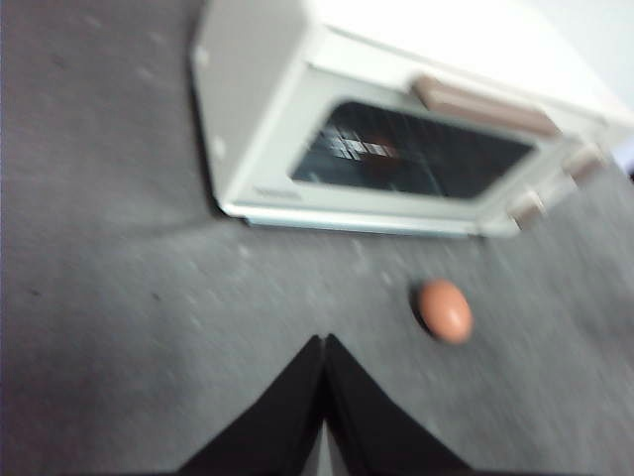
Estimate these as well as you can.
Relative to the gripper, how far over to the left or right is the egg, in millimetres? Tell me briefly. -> Around 110 millimeters right.
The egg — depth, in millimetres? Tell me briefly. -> Maybe 415 millimeters.
